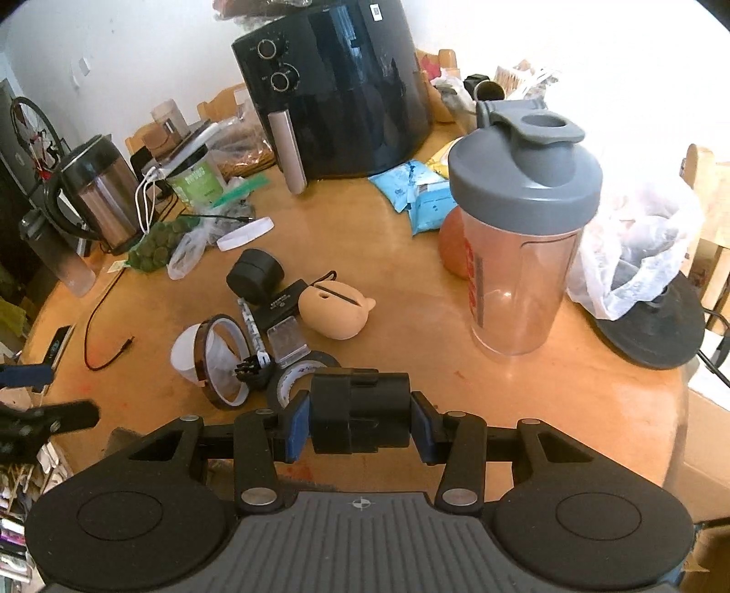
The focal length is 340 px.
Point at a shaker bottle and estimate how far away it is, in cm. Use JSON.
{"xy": [525, 188], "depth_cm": 13.9}
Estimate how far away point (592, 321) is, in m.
0.271
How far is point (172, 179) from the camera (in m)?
0.529
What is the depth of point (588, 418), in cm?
22.4
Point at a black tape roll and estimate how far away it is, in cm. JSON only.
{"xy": [279, 387], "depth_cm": 30.0}
